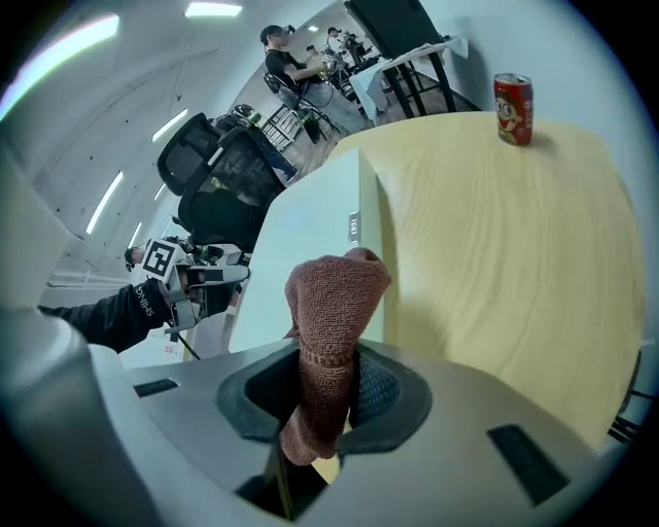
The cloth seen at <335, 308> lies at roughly 76 mm from the camera.
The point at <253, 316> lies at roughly 205 mm from the camera.
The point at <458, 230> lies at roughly 134 mm from the camera.
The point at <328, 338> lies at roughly 73 mm from the camera.
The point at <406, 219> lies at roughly 179 mm from the camera.
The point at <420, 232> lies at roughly 162 mm from the camera.
